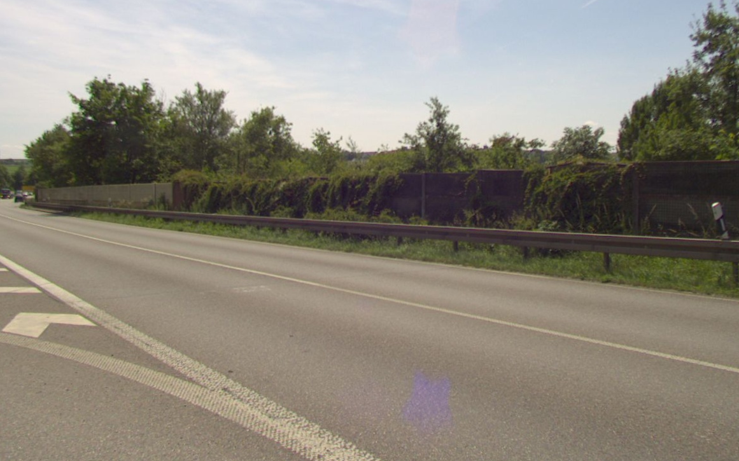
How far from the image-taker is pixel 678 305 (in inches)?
336

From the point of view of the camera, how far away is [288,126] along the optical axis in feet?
167

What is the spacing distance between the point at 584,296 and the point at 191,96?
44.6 metres

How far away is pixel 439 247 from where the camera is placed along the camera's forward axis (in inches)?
591

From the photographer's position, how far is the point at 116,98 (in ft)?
161

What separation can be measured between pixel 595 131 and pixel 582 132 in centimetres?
95

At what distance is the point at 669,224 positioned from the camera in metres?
11.8

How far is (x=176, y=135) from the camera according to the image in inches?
2178

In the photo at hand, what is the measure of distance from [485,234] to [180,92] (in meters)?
40.6

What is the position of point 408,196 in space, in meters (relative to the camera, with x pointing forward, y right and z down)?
(17.51, 1.07, -0.91)

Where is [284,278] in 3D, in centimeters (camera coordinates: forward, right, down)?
(1153, -155, 84)

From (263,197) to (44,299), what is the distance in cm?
1465

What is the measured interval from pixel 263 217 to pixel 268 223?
231 centimetres

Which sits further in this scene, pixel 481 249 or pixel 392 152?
pixel 392 152

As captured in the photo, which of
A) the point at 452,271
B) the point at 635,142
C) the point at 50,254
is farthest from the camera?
the point at 635,142

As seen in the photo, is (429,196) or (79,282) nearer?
(79,282)

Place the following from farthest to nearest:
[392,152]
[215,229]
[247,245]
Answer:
[392,152] → [215,229] → [247,245]

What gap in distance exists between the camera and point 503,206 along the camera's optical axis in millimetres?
14876

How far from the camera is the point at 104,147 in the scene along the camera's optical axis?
1990 inches

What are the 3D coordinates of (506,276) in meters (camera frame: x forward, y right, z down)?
(11.67, 2.50, 0.81)

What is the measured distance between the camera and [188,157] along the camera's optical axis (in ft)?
160

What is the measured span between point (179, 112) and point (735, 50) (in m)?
38.8
